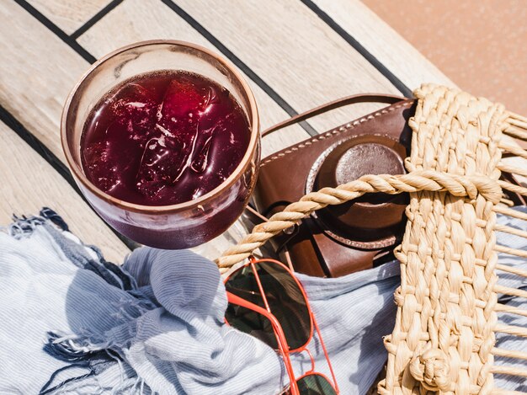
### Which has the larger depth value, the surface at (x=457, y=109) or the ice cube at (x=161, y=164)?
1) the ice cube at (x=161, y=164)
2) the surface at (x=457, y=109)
2) the surface at (x=457, y=109)

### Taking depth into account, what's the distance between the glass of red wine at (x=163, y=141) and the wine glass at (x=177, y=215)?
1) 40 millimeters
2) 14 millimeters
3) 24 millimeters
1) 40 millimeters

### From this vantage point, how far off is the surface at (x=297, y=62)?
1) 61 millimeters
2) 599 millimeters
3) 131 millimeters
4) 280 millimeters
2) 599 millimeters

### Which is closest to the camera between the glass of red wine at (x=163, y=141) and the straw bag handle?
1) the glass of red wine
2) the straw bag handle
1) the glass of red wine

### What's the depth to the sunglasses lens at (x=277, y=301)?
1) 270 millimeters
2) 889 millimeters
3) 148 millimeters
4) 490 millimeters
4) 490 millimeters

